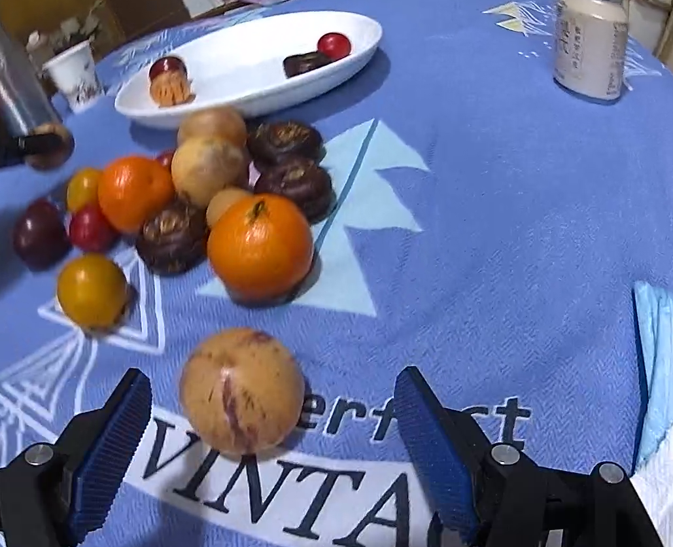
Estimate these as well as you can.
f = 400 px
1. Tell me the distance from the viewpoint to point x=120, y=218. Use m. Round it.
That's 0.20 metres.
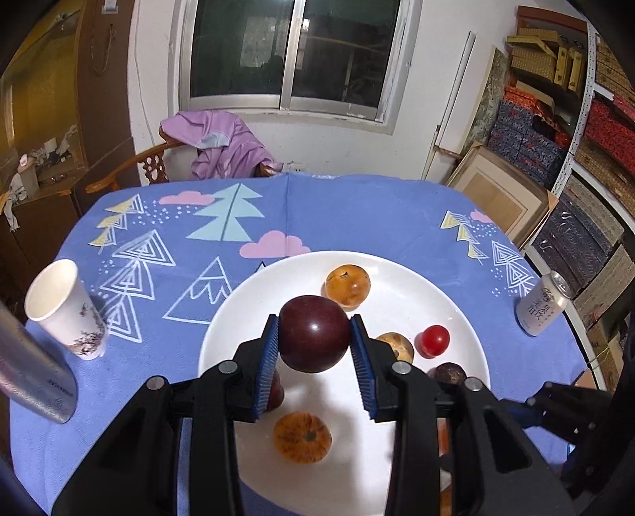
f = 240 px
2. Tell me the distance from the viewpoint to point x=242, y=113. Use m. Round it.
That's 1.02 metres.
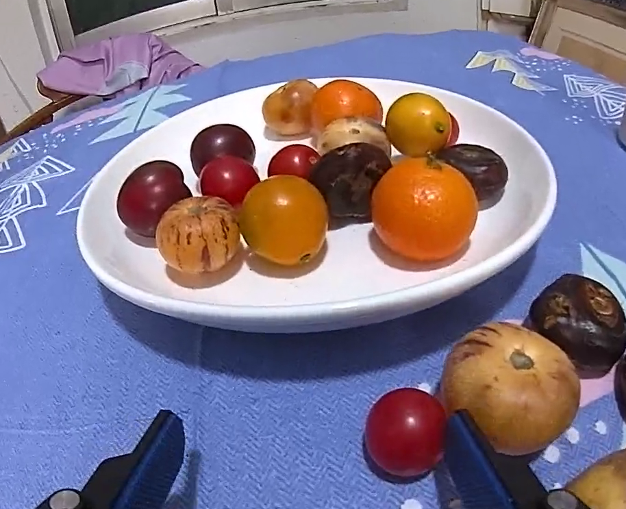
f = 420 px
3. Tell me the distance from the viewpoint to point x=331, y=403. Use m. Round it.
That's 0.14 metres.
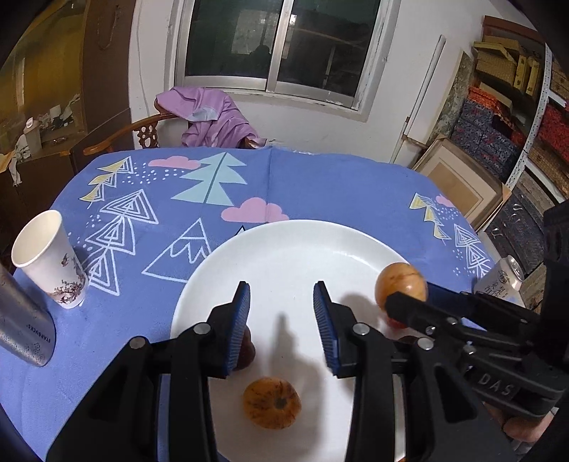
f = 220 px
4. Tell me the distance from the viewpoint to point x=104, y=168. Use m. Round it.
That's 0.30 metres.
